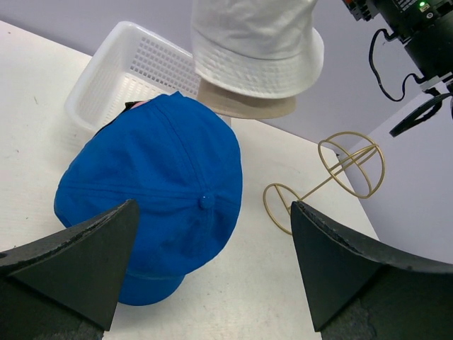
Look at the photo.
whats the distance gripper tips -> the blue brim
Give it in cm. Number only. 23.6
